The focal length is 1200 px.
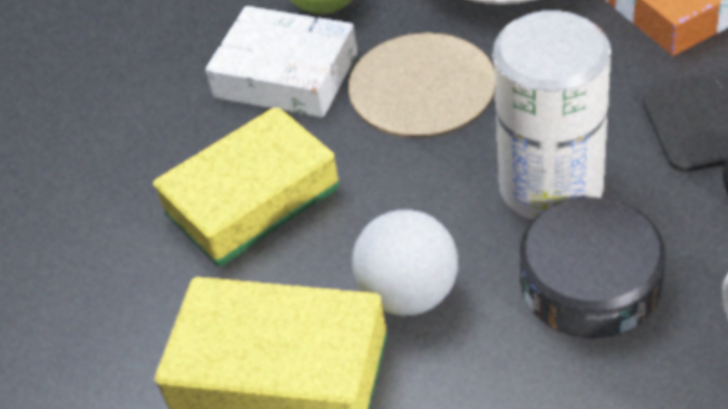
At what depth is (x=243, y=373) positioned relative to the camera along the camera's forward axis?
0.651 m

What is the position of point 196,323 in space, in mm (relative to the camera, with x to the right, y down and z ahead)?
(-91, 65, 677)

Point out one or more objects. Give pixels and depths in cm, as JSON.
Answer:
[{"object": "can", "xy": [591, 266], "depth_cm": 67.6}]

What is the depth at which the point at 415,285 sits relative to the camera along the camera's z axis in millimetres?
672

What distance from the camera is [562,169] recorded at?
2.306 ft

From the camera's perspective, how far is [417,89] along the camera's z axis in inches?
32.79

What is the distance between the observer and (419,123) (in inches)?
31.92

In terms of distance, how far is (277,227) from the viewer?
767 mm

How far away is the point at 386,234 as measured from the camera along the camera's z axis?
2.221 ft

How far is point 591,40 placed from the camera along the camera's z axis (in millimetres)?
673
